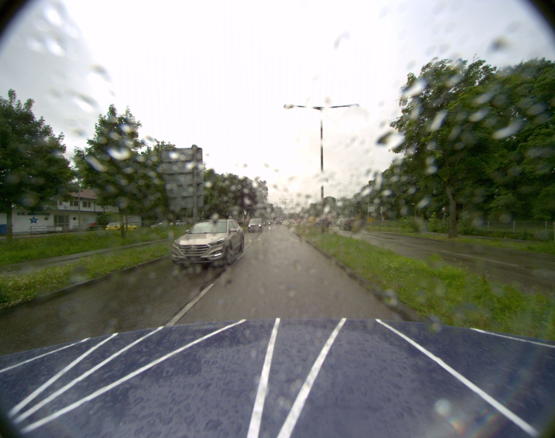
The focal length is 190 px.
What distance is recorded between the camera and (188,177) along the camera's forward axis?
46.1ft

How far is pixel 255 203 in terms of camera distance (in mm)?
50704

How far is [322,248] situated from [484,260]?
6.71 m

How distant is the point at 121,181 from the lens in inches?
523

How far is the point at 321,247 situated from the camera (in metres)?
9.19

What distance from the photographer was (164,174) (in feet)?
46.7

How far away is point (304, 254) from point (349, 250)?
2.00 m

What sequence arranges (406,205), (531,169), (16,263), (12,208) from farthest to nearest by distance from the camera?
(406,205)
(531,169)
(12,208)
(16,263)

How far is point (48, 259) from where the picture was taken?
864 centimetres

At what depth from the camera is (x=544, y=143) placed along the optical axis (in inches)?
752

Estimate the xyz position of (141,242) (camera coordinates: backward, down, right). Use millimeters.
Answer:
(-14165, 1552, -9981)

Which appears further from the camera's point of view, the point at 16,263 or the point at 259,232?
the point at 259,232

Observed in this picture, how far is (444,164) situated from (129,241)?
76.7ft

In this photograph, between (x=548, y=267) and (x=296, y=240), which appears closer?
(x=548, y=267)

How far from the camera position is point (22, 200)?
1412cm

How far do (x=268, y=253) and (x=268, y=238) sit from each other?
23.5 feet

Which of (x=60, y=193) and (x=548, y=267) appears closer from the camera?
(x=548, y=267)

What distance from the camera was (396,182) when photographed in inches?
1791

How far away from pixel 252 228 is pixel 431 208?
32.1 m

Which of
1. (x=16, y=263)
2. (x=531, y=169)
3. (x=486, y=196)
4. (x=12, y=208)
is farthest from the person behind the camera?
(x=486, y=196)

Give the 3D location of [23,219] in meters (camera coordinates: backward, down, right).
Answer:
(-23.48, -0.19, -30.68)

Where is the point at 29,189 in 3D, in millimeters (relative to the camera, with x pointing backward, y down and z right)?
(-13074, -2130, -16695)

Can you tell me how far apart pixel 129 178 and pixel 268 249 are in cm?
996
